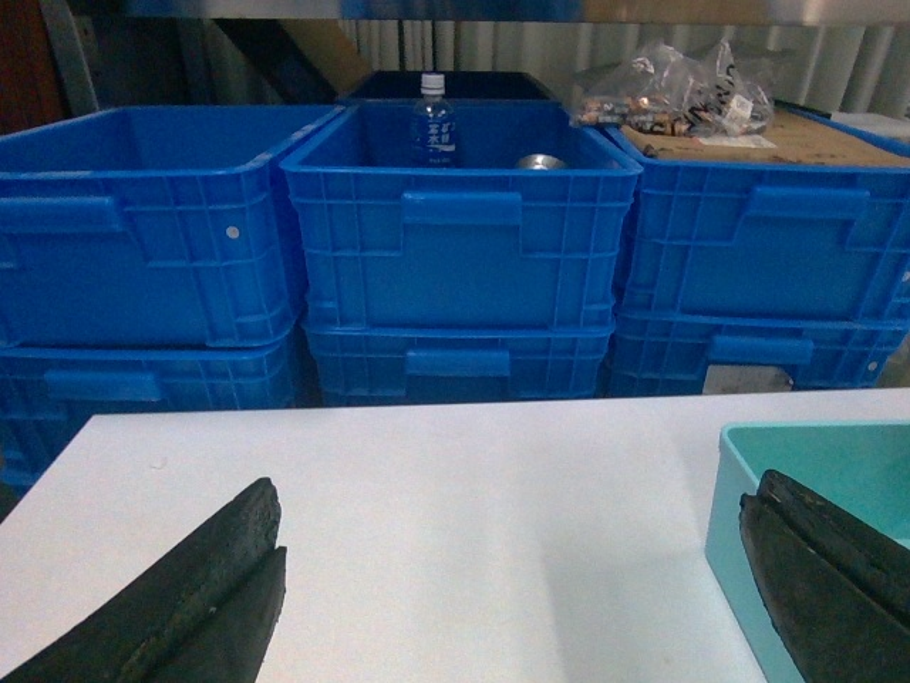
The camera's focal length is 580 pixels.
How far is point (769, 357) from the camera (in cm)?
61.7
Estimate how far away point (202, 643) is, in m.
0.08
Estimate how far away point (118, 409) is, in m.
0.56
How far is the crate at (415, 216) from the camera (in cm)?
51.9
